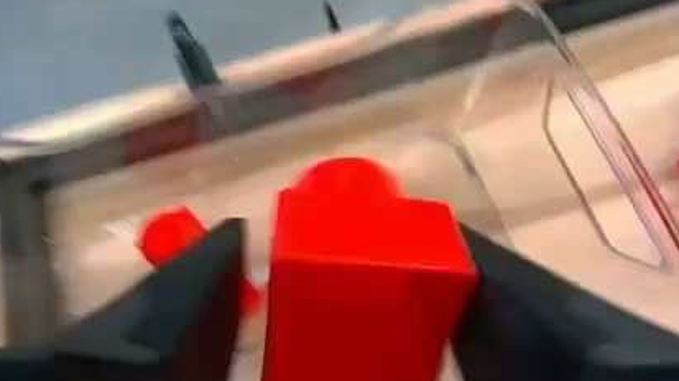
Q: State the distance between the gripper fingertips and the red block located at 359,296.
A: Roughly 3 cm.
